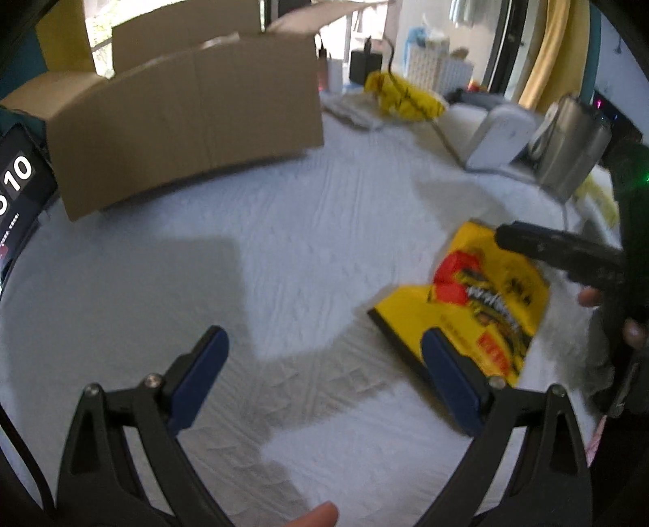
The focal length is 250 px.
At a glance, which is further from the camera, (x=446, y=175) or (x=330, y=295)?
(x=446, y=175)

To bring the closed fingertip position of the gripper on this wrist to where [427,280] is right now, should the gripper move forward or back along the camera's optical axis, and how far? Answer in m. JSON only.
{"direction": "forward", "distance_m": 0.027}

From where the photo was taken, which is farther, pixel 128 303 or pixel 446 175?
pixel 446 175

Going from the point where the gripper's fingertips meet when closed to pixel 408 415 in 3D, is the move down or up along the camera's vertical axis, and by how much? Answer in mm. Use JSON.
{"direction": "down", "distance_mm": 50}

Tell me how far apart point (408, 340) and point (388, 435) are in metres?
0.06

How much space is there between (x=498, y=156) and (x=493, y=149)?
21mm

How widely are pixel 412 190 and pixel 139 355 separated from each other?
250 mm

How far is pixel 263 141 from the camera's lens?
17.7 centimetres

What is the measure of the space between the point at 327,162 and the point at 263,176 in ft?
0.20

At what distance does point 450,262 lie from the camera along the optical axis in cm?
15.4

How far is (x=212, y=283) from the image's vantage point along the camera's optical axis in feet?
0.48

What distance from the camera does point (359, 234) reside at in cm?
17.6

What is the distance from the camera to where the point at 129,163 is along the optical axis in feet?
0.45

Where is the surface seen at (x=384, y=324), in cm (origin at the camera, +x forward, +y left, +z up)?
(13.6, -3.6, -3.7)

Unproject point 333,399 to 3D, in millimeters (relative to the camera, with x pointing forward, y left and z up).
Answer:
(114, -6, -73)

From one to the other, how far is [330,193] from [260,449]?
187 mm

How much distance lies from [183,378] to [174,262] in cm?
11.3

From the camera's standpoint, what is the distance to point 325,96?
26.4cm

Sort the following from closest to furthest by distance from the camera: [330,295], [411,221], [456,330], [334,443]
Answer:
1. [334,443]
2. [456,330]
3. [330,295]
4. [411,221]

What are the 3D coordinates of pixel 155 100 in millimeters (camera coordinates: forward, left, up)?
(122, 124, 119)

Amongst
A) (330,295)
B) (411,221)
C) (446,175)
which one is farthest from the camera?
(446,175)

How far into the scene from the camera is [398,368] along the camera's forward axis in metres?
0.12

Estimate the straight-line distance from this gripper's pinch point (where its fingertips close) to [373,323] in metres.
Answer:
0.03

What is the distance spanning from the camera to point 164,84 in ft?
0.39

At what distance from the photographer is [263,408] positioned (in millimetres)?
108

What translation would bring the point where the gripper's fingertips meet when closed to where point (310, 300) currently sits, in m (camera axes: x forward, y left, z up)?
(0.015, 0.007, 0.011)
